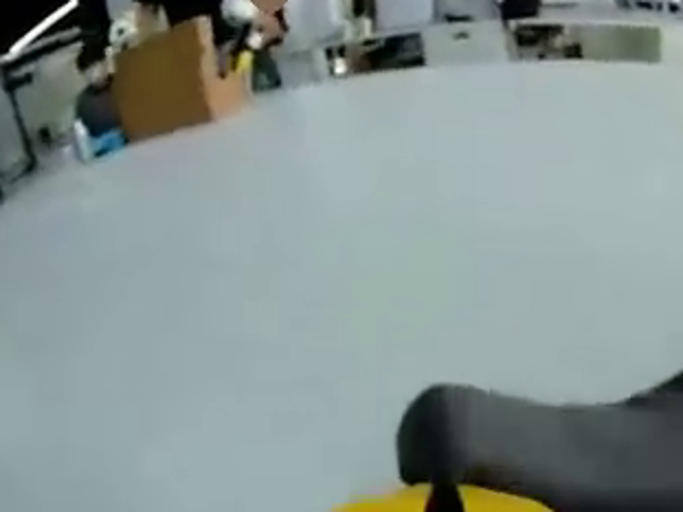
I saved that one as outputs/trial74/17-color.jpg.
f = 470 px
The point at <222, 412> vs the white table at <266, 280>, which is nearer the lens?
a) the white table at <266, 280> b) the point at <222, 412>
b
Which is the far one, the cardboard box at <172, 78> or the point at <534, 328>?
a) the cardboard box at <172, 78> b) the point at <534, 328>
a
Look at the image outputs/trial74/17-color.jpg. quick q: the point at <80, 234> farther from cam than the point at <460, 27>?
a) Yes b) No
b
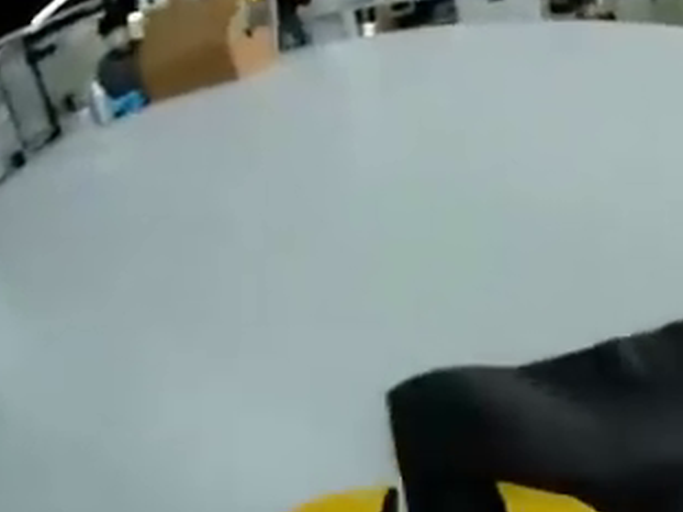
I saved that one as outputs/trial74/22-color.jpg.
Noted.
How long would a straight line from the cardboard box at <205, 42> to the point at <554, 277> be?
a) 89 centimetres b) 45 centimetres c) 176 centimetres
a
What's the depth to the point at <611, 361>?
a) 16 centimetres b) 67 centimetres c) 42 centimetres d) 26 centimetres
a
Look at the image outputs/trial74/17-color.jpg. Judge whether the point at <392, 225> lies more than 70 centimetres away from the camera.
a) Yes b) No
b
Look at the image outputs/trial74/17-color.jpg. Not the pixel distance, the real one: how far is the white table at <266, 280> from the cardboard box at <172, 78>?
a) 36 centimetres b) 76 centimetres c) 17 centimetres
b
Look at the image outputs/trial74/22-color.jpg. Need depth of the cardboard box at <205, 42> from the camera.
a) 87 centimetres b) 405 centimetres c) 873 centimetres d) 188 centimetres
a
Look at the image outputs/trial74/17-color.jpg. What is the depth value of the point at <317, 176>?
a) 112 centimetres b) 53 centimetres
b
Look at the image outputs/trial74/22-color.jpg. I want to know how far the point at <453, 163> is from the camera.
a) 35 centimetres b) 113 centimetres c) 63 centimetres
a
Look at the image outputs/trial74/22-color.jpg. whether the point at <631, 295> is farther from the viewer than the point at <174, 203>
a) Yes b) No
b
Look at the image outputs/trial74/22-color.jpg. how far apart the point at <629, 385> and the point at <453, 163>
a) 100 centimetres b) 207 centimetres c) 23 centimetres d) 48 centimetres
c
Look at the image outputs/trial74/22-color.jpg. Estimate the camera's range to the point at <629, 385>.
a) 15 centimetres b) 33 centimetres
a
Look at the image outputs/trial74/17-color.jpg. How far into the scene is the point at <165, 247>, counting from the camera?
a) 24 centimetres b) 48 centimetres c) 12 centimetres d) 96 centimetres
b
